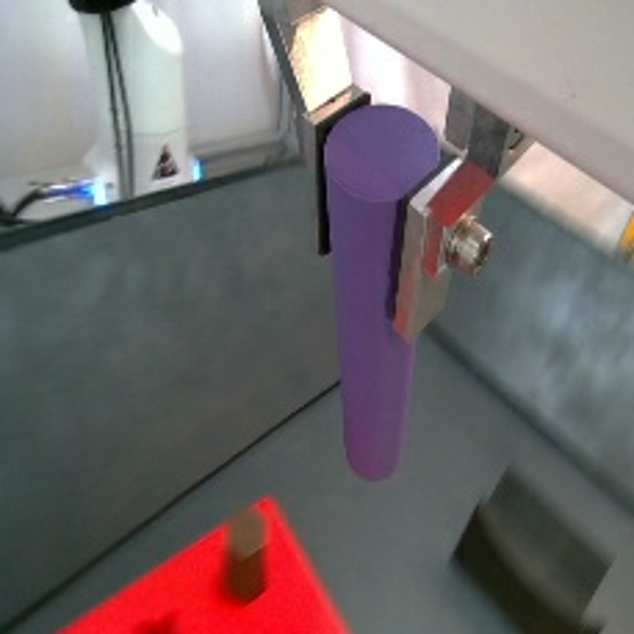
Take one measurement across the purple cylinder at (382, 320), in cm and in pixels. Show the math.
Physical size ≈ 14.4 cm
Endpoints: (382, 106), (382, 477)
Size in pixels = 477 - 106 = 371 px
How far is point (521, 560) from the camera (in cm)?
45.0
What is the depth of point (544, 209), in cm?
64.1
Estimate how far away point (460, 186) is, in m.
0.11
